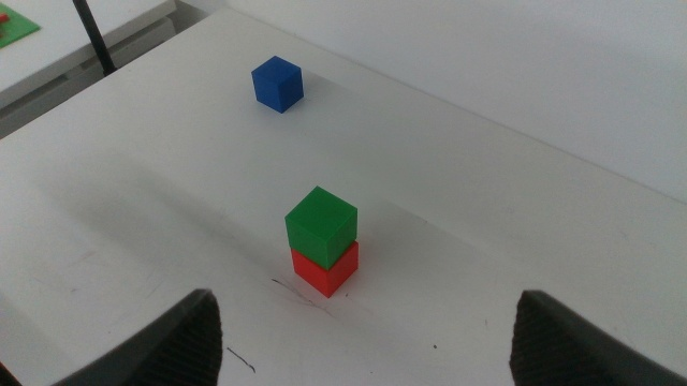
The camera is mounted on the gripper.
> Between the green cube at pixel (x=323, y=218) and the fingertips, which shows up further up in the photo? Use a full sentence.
The green cube at pixel (x=323, y=218) is further up in the photo.
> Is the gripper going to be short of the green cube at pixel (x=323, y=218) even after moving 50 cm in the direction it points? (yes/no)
no
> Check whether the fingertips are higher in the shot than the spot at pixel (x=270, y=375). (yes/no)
Yes.
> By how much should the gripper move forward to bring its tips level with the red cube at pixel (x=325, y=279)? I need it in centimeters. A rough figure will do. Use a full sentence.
For the fingertips to be even with the red cube at pixel (x=325, y=279), the arm must advance 33 cm.
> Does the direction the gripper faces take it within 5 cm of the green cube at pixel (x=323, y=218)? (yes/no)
no
